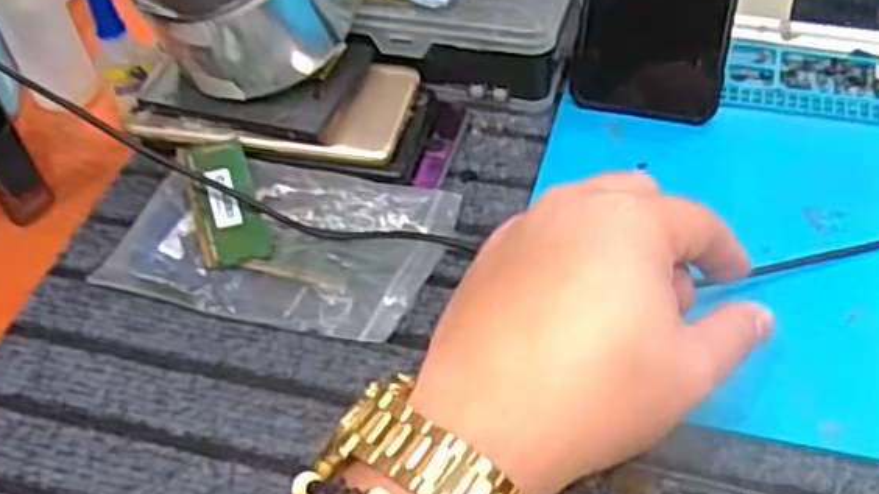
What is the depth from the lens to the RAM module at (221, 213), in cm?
44.2
